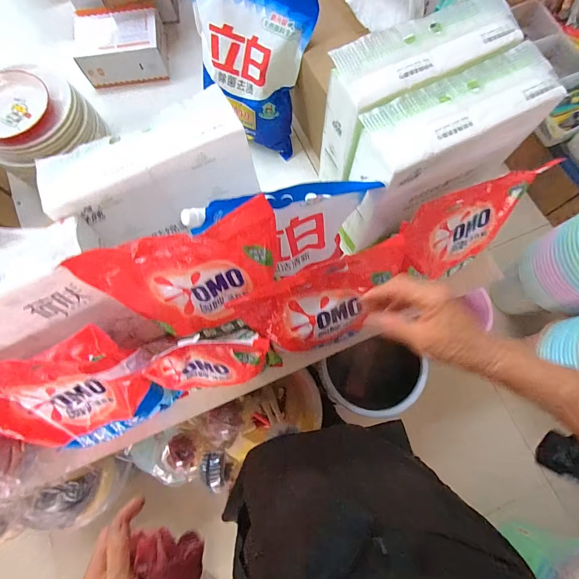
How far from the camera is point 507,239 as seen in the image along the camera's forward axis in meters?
1.442

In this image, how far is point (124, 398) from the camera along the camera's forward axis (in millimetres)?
583

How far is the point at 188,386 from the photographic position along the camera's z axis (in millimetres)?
623

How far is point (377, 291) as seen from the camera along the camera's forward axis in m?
0.348

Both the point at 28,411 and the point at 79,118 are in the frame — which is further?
the point at 79,118

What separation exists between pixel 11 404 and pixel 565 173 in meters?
1.782

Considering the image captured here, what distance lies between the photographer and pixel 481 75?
0.497 meters

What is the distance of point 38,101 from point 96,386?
0.659 m

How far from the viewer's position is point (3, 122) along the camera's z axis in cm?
70.6

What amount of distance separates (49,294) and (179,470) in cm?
53.6

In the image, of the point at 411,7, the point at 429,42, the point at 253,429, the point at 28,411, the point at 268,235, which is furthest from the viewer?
the point at 253,429

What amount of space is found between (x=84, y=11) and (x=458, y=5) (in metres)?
1.004

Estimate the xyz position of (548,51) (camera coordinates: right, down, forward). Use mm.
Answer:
(949, -875, 1190)

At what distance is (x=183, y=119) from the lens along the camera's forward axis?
1.564 ft

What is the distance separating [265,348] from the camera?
47.3cm

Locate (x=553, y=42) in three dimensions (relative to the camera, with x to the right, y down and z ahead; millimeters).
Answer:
(946, -888, 1164)

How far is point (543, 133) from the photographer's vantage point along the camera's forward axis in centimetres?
116.2

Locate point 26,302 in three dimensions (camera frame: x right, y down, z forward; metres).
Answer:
(-0.364, 0.018, 0.449)

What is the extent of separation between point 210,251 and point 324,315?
233 mm

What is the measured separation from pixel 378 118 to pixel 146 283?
0.425 metres

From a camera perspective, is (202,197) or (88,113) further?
(88,113)

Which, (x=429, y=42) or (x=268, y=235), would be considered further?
(x=429, y=42)

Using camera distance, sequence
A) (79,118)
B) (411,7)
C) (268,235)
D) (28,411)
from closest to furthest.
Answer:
(268,235) < (28,411) < (411,7) < (79,118)
